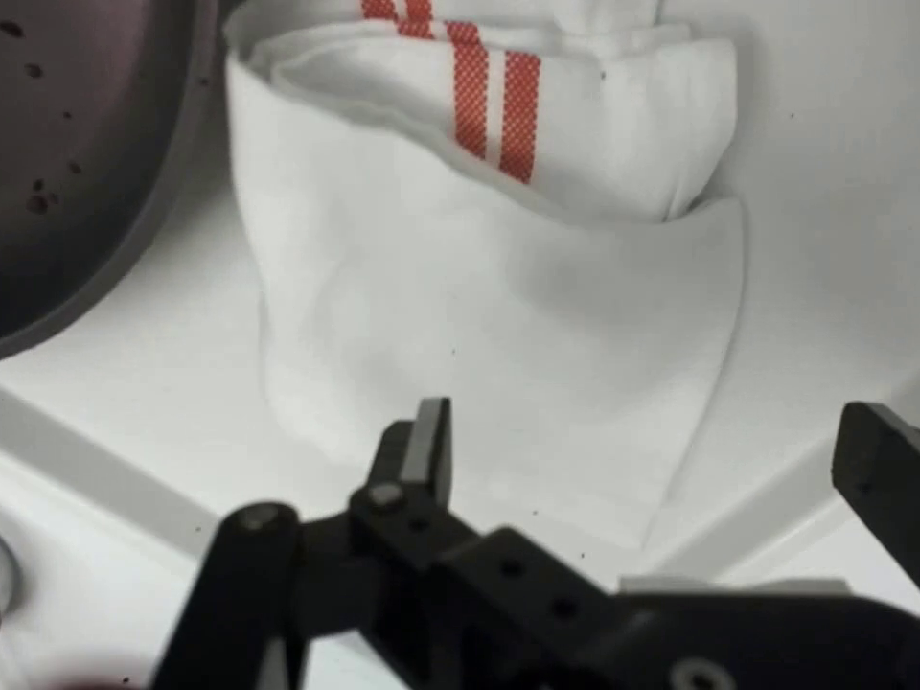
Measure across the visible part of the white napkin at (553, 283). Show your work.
Actual span ≈ 16.4 cm
Edges: (262, 276), (740, 288)
Span in the image = √((740 - 262)² + (288 - 276)²) = 478 px
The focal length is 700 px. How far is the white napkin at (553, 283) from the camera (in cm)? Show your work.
Depth = focal length · actual span / span in the image = 700 · 16.4 / 478 = 24.0 cm
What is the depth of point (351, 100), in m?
0.22
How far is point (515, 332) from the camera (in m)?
0.25
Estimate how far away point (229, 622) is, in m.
0.09
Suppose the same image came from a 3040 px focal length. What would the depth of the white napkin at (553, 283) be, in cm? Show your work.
Depth = focal length · actual span / span in the image = 3040 · 16.4 / 478 = 104.3 cm
